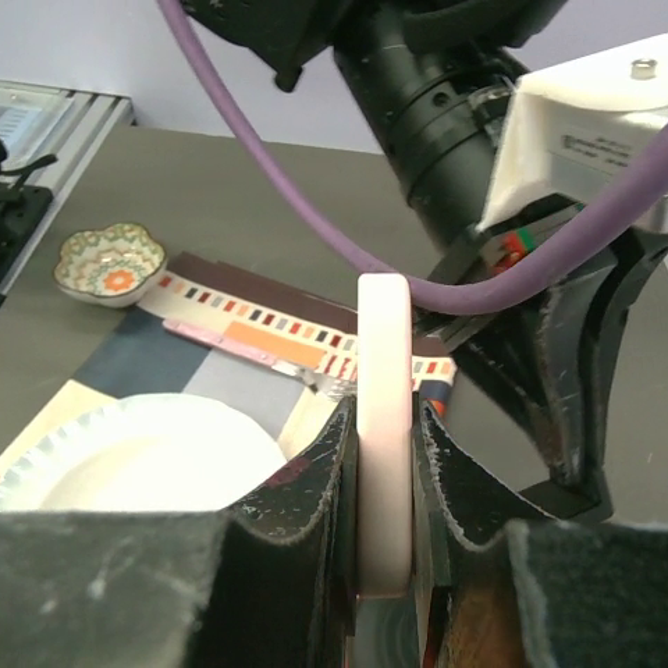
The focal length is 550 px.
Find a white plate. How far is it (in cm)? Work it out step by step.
Position in the image: (146, 452)
Edge pixels: (27, 452), (281, 452)
Size in pixels = 281 − 27 = 254 px
True size ≈ 17.9 cm
Depth = focal length × true size / size in pixels = 550 × 17.9 / 254 = 38.8 cm
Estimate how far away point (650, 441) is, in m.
0.507
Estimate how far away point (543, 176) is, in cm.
14.0
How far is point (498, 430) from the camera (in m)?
0.493
